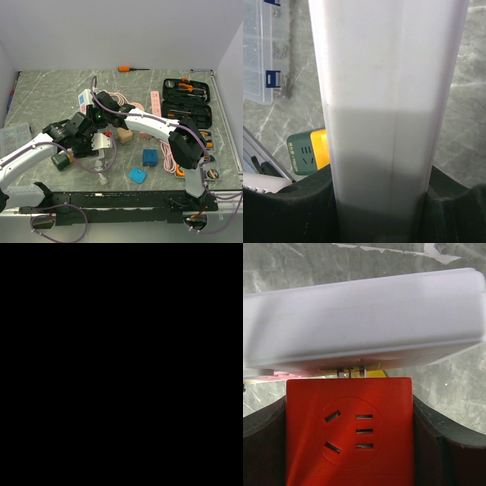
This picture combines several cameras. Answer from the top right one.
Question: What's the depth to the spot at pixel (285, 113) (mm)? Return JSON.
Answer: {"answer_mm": 408}

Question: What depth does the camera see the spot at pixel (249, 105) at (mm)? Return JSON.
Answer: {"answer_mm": 480}

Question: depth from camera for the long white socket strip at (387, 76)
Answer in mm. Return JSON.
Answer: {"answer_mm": 53}

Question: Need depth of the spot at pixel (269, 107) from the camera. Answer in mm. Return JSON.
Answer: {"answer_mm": 436}

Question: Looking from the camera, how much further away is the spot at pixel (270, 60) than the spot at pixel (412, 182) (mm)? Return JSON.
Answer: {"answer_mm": 278}

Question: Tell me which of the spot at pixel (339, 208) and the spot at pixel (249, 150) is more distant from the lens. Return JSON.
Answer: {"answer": "spot at pixel (249, 150)"}

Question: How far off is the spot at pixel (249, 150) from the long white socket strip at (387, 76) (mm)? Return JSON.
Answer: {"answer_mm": 519}

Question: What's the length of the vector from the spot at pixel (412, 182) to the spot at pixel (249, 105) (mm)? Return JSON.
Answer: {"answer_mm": 483}

